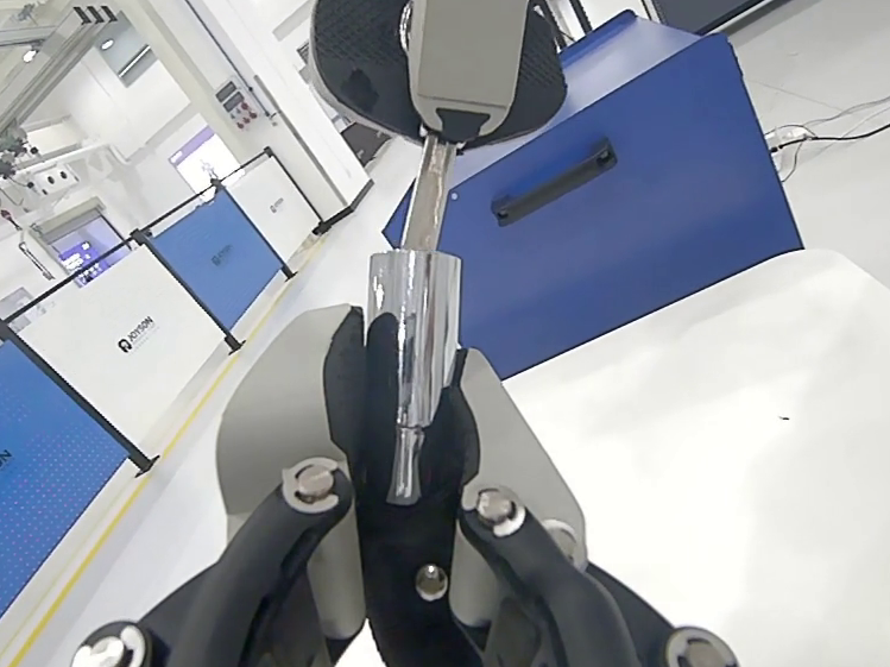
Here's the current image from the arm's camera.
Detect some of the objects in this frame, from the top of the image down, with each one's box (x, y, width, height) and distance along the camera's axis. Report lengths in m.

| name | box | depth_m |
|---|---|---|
| white partition panel | [227, 158, 89, 106] | 6.135 |
| blue partition panel | [153, 190, 127, 139] | 5.097 |
| white partition panel | [23, 248, 200, 198] | 3.947 |

